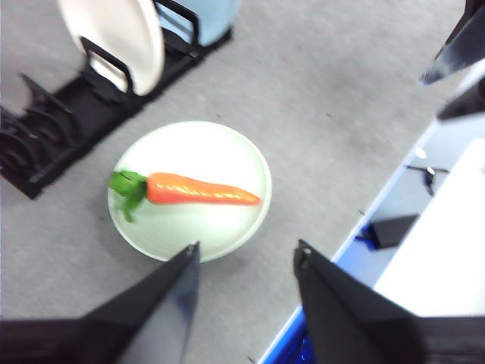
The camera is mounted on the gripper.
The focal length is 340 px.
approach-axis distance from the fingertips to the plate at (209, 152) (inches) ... 13.8
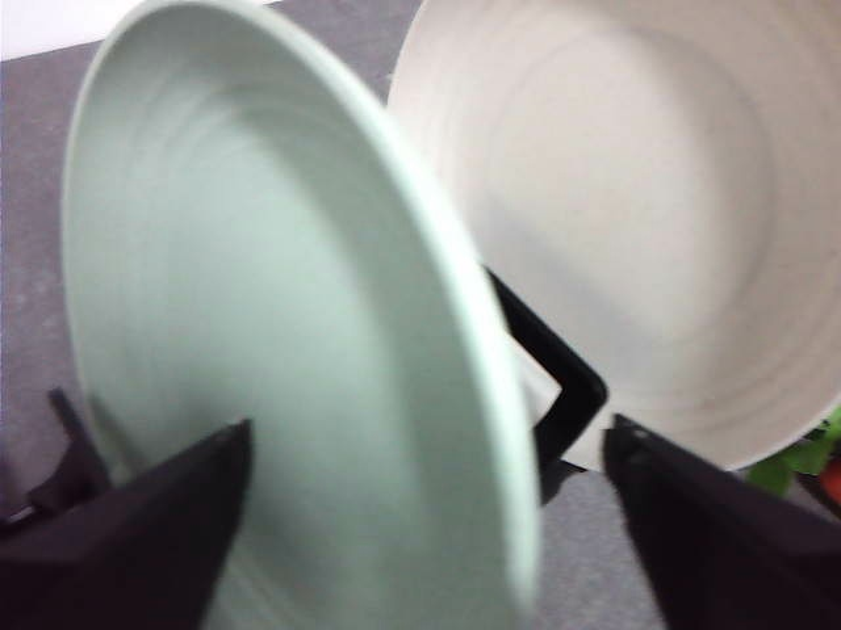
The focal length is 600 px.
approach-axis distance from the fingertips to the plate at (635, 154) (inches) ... 4.8
